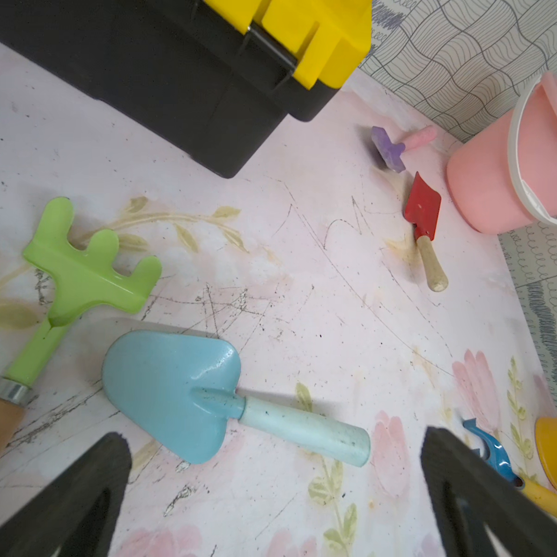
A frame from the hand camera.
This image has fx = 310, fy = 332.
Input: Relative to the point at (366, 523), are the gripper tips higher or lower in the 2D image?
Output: The gripper tips are higher in the 2D image.
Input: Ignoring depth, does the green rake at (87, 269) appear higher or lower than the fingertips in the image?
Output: In the image, the green rake at (87, 269) appears higher than the fingertips.
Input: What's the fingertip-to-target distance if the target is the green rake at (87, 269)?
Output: Close to 0.159 m.
